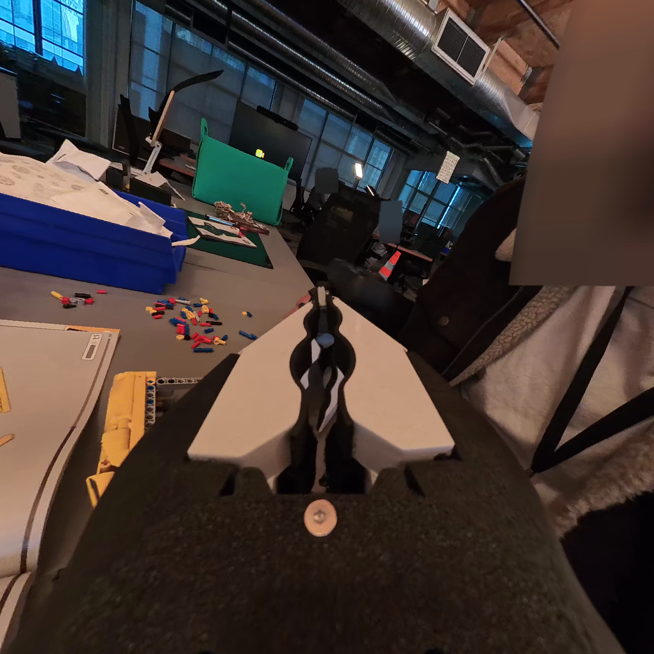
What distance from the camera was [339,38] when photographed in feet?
13.009

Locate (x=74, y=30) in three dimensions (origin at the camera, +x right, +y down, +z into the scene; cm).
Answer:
(-391.3, -458.2, 424.5)

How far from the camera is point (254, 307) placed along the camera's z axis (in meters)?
0.546

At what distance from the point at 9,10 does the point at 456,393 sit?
7.366 meters

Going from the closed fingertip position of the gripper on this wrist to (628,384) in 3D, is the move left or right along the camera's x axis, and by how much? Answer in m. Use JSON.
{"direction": "right", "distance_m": 0.271}

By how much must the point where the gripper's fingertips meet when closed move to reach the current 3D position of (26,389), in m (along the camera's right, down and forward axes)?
(-0.264, 0.069, 0.088)

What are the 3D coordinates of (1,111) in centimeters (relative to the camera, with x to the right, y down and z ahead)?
(-393.9, -260.6, 332.5)

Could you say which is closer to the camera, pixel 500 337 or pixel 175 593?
pixel 175 593

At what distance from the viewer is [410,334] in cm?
43.2

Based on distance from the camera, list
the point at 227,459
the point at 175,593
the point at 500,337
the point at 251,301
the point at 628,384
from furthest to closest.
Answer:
the point at 251,301 → the point at 500,337 → the point at 628,384 → the point at 227,459 → the point at 175,593

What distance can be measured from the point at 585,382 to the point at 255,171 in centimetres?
136.2

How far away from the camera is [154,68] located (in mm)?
4994

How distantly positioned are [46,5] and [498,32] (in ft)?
20.649

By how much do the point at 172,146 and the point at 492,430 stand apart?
4.996m

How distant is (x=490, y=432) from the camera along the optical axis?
0.069m

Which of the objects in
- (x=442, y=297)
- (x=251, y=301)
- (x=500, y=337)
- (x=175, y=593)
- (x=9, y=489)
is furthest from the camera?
(x=251, y=301)

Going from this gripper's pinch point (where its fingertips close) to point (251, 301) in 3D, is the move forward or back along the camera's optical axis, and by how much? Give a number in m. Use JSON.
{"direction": "forward", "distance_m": 0.405}

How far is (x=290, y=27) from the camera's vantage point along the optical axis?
3.889 m

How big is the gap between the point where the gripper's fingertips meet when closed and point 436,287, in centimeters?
32.0

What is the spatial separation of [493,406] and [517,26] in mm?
4534

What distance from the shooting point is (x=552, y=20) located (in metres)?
2.730

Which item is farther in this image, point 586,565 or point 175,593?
point 586,565

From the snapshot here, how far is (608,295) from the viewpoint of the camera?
0.262 metres

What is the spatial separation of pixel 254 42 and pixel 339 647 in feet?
22.074

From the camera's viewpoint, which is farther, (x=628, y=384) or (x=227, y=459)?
(x=628, y=384)

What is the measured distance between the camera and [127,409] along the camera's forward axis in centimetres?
21.1

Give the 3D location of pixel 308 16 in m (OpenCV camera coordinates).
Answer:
(-0.259, -4.252, 3.753)
